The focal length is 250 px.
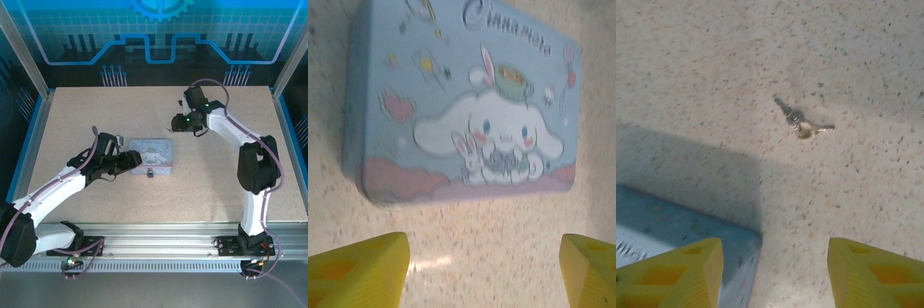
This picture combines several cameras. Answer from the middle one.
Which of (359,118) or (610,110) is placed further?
(610,110)

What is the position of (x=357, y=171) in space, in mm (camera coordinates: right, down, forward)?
(-49, 8, 122)

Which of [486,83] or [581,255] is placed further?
[486,83]

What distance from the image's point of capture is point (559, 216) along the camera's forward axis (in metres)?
0.32

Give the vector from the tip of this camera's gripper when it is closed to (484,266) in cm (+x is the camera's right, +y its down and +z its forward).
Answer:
(1.5, 8.1, 16.1)

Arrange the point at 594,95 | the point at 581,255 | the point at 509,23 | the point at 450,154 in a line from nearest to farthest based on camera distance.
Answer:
the point at 581,255 → the point at 450,154 → the point at 509,23 → the point at 594,95

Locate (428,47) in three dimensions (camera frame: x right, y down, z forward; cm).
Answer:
(-1.8, -5.6, 13.3)

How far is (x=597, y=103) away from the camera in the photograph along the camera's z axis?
36.8cm

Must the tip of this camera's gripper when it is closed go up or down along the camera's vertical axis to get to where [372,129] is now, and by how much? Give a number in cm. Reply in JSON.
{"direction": "up", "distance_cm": 4.5}

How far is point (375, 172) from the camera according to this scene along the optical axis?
0.395 feet

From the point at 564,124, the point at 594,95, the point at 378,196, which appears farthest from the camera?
the point at 594,95

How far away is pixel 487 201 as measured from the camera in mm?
254

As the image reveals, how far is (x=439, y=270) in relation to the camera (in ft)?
0.74

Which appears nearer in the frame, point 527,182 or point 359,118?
point 359,118

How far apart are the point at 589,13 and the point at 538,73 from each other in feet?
0.85

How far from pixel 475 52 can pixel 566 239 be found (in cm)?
11.5

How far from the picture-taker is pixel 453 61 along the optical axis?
14.2cm

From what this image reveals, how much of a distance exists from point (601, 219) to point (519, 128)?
12.06 inches

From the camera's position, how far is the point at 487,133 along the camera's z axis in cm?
15.7

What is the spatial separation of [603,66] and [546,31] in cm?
25.3

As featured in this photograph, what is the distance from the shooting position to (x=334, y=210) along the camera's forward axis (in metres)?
0.18

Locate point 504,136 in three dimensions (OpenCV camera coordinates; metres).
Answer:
(0.028, -0.011, 0.165)

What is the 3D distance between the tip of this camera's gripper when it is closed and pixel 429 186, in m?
0.05

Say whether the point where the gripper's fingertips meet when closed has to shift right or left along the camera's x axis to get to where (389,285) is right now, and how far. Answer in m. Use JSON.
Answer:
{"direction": "left", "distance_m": 0.031}

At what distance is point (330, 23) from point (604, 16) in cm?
39.2

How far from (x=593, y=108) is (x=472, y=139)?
29.2 cm

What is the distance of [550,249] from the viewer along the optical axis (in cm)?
31.4
